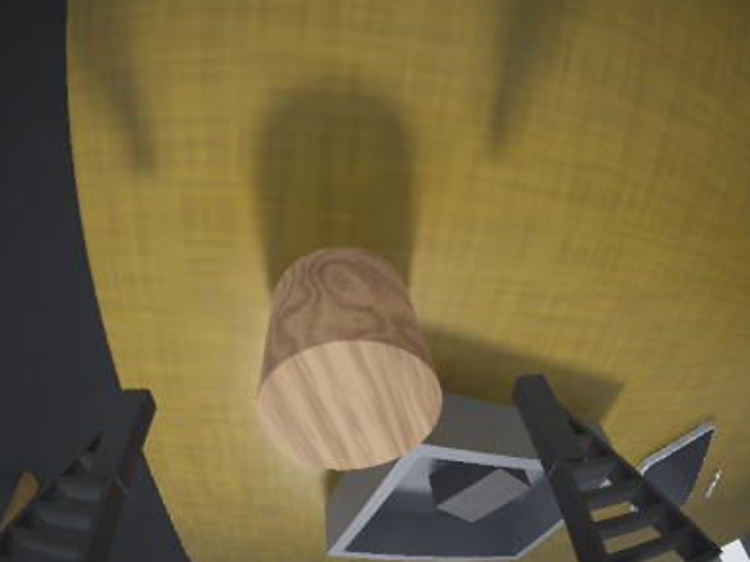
left/right distance from the fingertips to the cylinder
(in mm) Tell me briefly. Approximately 3 mm to the right.
Please report the distance between the fingertips and the block. (in mm) Tell me briefly. Something like 128 mm.
How far ahead of your fingertips is the phone, counting only the way the gripper faces? (in mm) Tell me briefly. 47 mm more.
how far left-right is the phone relative to the hand
(in mm) Tell me briefly. 277 mm to the right or so.
